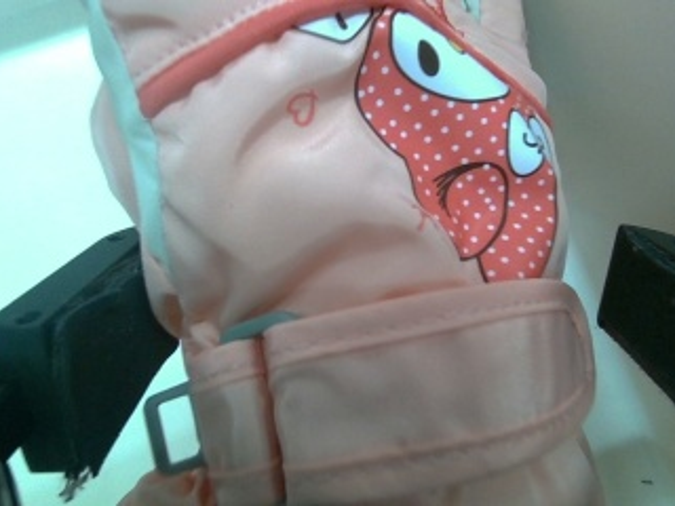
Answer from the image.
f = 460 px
### How far from the camera would you say the point at [587, 89] is?
(1) 165 millimeters (2) 60 millimeters (3) 273 millimeters (4) 100 millimeters
1

### Please identify which of the point at [654, 338] and the point at [15, 72] is nearest the camera.
(1) the point at [15, 72] (2) the point at [654, 338]
2

### What's the depth to the point at [1, 294]?
(1) 84 millimeters (2) 299 millimeters (3) 158 millimeters (4) 44 millimeters
3

### how far away is the point at [87, 100] from the camera in this shot
(1) 294 millimeters (2) 96 millimeters (3) 168 millimeters (4) 55 millimeters
3

### The point at [66, 232] from the point at [15, 72], distance?
(1) 64 millimeters (2) 38 millimeters (3) 179 millimeters (4) 107 millimeters
1

### How far into the scene is the point at [614, 285], counting from the camera?
(1) 42 millimeters (2) 85 millimeters (3) 21 millimeters (4) 172 millimeters
2

### how far apart the point at [654, 338] and the point at [1, 294]
(1) 187 millimeters (2) 359 millimeters (3) 97 millimeters (4) 51 millimeters
1

### How much distance lies between the point at [587, 89] and the point at [87, 100], point to point?
(1) 183 millimeters (2) 103 millimeters
1

